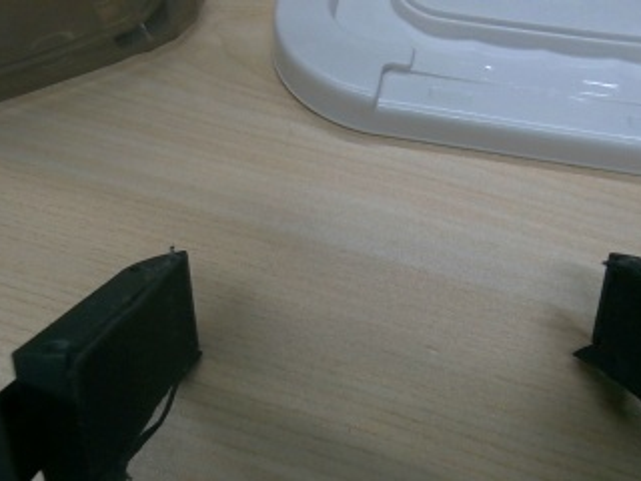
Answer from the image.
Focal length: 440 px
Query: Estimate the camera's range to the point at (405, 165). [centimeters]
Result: The point at (405, 165) sits about 12.0 cm away.
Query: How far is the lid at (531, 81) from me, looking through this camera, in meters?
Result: Maybe 0.122 m.
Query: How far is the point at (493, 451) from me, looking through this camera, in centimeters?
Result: Roughly 8.6 cm.
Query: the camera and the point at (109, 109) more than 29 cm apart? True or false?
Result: False.
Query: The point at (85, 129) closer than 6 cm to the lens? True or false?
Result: False.
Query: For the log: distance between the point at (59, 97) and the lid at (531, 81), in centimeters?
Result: I get 14.4 cm.
